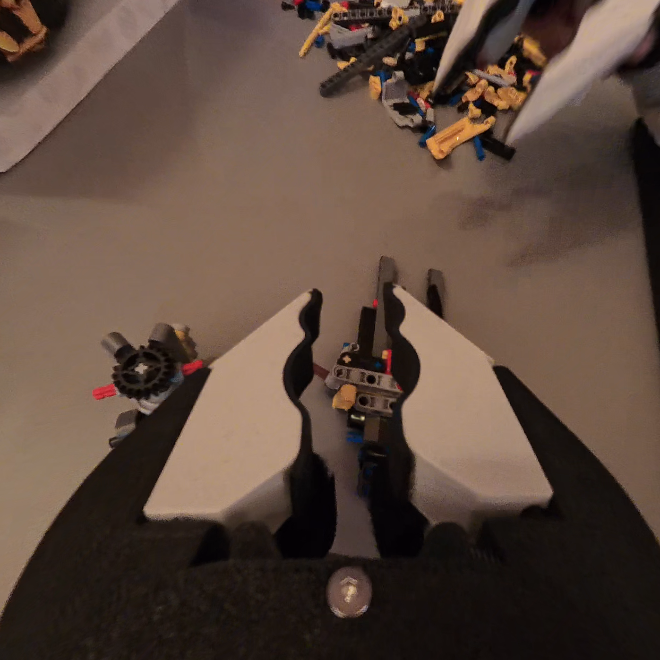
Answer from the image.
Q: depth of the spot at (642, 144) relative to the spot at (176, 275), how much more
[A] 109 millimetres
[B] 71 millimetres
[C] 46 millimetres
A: A
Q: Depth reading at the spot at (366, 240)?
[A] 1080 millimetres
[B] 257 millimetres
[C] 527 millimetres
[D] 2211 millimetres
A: B
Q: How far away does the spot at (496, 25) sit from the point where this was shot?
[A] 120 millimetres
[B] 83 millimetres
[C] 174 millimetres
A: C
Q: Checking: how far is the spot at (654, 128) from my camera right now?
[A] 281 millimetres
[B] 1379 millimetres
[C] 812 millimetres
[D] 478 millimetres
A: A
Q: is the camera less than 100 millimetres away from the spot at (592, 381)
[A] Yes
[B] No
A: B
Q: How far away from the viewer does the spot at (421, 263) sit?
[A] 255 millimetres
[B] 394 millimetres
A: A
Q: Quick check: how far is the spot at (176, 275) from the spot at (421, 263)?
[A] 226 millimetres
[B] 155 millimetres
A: B
